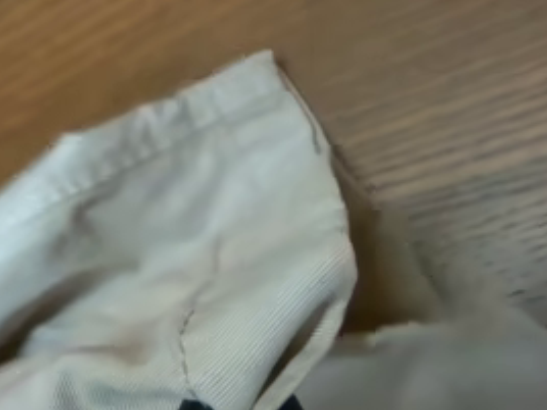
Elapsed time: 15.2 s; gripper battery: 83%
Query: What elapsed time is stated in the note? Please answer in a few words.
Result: 15.2 s
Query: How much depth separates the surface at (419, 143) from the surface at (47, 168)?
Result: I'd say 0.034 m.
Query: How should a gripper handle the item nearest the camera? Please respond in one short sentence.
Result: It should pinch the cloth gently by its edge and lift slowly to avoid pulling at the stitching.
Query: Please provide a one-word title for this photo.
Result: Fabric
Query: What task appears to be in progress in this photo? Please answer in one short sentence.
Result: A piece of fabric appears to be being handled, perhaps to fold or straighten it.
